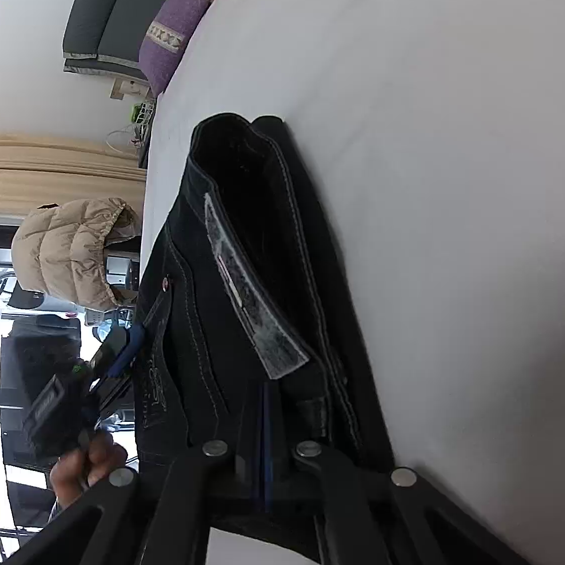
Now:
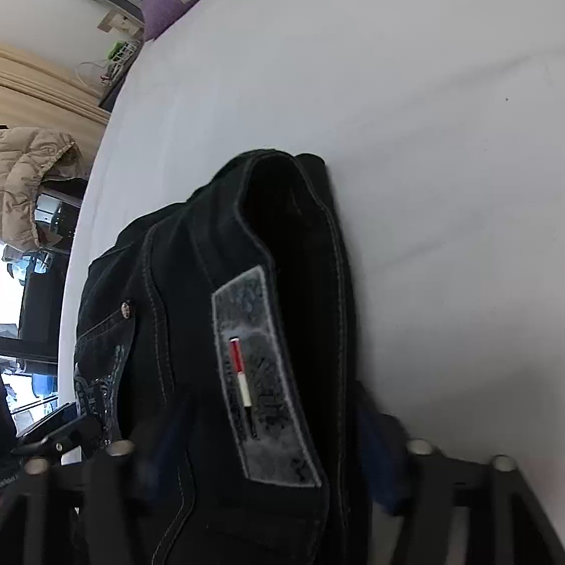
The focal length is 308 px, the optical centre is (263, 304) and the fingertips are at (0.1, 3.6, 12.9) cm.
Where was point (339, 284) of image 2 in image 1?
[287, 184]
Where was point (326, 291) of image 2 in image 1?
[285, 195]
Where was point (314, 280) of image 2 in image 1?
[274, 192]
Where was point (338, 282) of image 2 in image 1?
[286, 183]
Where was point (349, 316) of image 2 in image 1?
[302, 204]
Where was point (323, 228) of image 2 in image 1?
[271, 153]
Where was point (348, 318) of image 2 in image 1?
[300, 205]
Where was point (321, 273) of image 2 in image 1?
[278, 184]
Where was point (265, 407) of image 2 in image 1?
[246, 299]
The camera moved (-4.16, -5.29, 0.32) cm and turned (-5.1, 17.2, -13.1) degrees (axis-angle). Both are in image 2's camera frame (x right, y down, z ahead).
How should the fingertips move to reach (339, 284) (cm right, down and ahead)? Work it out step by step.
Match in image 1: (287, 184)
Lens distortion: small
Corrected for the turn = (287, 184) rotated by (5.1, -17.2, 13.1) degrees = (225, 148)
Shift in y = 148 − 284 = -136 px
Pixels from centre = 148 − 304 = -156 px
Depth = (focal length × move down − pixels from centre × move ahead) / shift = (308 × (-5.29) − (-156) × 0.32) / (-136) = (-1629.32 − (-49.92)) / (-136) = -1579.4 / (-136) = 11.6 cm
Right of the camera = (x − centre x) × depth / focal length = (339 − 263) × 11.6 / 308 = 2.9 cm
Down from the camera = (y − centre y) × depth / focal length = (284 − 304) × 11.6 / 308 = -0.8 cm
Offset = (right, down, depth) − fingertips = (2.9, -0.8, 11.6) − (0.1, 3.6, 12.9) = (2.8, -4.4, -1.3) cm
Between the fingers? no
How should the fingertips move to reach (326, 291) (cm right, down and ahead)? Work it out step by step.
Match in image 1: (285, 195)
Lens distortion: small
Corrected for the turn = (285, 195) rotated by (5.1, -17.2, 13.1) degrees = (220, 159)
Shift in y = 159 − 291 = -132 px
Pixels from centre = 159 − 304 = -145 px
Depth = (focal length × move down − pixels from centre × move ahead) / shift = (308 × (-5.29) − (-145) × 0.32) / (-132) = (-1629.32 − (-46.4)) / (-132) = -1582.92 / (-132) = 12.0 cm
Right of the camera = (x − centre x) × depth / focal length = (326 − 263) × 12.0 / 308 = 2.5 cm
Down from the camera = (y − centre y) × depth / focal length = (291 − 304) × 12.0 / 308 = -0.5 cm
Offset = (right, down, depth) − fingertips = (2.5, -0.5, 12.0) − (0.1, 3.6, 12.9) = (2.4, -4.1, -0.9) cm
Between the fingers? no
